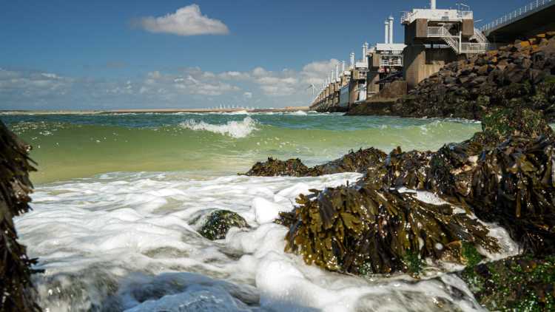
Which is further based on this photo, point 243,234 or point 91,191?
point 91,191

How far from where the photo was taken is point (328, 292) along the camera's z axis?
1.96 metres

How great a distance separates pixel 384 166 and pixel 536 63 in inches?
932

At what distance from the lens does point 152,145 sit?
464 inches

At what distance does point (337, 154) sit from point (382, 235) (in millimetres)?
8083

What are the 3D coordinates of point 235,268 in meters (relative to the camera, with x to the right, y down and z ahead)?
(-0.25, 0.67, 2.28)

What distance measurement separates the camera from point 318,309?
184cm

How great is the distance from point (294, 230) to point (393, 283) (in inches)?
25.3

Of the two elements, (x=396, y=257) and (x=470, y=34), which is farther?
(x=470, y=34)

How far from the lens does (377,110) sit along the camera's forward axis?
115 feet

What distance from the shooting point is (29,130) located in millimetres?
13555

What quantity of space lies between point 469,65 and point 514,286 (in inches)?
1201

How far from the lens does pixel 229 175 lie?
6211 millimetres

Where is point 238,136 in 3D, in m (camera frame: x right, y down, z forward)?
(-1.44, -0.73, 14.25)

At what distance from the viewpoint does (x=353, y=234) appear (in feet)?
7.23

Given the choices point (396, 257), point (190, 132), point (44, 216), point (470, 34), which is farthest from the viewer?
point (470, 34)

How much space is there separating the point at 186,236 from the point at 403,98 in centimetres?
3203

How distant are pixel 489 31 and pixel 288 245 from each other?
40.5 metres

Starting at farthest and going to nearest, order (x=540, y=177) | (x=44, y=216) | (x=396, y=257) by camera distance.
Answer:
(x=44, y=216), (x=540, y=177), (x=396, y=257)

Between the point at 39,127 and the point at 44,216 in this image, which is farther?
the point at 39,127

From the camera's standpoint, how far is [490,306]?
1.84 metres

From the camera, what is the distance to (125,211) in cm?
353

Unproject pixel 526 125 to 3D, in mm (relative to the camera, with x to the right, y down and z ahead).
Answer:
(3171, -391, 4906)
